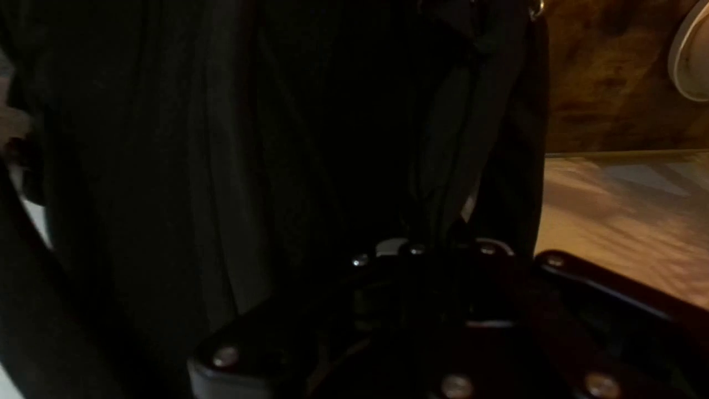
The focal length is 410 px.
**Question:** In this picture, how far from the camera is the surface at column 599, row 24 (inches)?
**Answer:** The surface at column 599, row 24 sits about 18.4 inches away.

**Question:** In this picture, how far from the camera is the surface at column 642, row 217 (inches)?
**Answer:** The surface at column 642, row 217 sits about 19.3 inches away.

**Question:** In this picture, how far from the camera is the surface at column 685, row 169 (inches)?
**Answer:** The surface at column 685, row 169 sits about 22.9 inches away.

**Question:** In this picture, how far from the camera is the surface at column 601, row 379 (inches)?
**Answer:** The surface at column 601, row 379 sits about 2.8 inches away.

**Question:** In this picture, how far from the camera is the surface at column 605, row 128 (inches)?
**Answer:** The surface at column 605, row 128 sits about 22.1 inches away.

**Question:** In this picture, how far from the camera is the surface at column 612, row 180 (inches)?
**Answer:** The surface at column 612, row 180 sits about 21.5 inches away.

